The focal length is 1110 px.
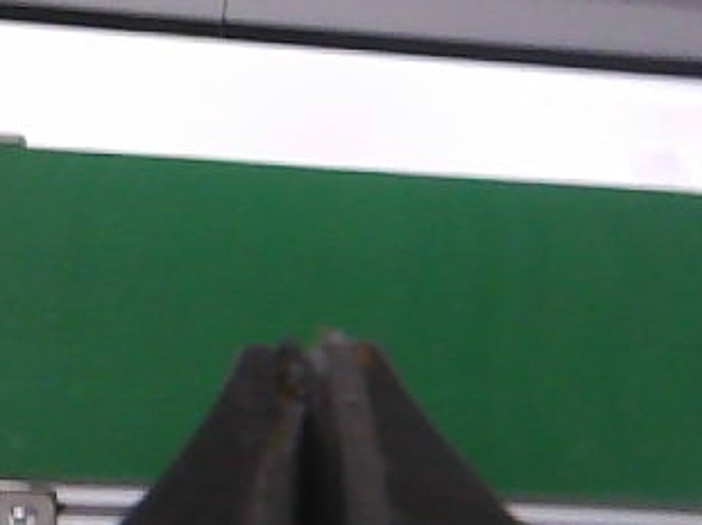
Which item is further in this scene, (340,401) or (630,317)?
(630,317)

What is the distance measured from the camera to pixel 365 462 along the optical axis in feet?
0.288

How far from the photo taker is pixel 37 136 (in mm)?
522

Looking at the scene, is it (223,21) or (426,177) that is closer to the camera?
(426,177)

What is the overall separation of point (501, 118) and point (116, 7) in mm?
217

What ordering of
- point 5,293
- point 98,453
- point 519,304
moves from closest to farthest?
point 98,453 < point 5,293 < point 519,304

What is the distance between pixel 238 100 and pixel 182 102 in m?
0.029

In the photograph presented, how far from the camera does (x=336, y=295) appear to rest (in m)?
0.378

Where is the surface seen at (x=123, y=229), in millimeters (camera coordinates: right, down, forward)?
(-79, -11, 386)

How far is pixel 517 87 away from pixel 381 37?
0.264 ft

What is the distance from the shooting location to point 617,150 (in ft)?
1.922

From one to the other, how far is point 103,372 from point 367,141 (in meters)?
0.256

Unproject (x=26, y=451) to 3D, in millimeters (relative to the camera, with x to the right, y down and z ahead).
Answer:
(-90, 52, 313)

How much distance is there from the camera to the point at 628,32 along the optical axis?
24.63 inches

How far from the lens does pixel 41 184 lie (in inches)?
15.66

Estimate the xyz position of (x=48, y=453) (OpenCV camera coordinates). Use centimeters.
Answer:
(-8.4, 5.3, 31.3)

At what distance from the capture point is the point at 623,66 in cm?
64.7

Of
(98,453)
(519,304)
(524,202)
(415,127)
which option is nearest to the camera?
(98,453)

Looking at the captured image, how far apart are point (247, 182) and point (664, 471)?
0.577 feet

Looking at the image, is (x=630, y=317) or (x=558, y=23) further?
(x=558, y=23)

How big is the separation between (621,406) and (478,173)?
216mm

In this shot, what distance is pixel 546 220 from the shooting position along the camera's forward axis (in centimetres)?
42.5

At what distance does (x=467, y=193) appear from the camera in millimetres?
429
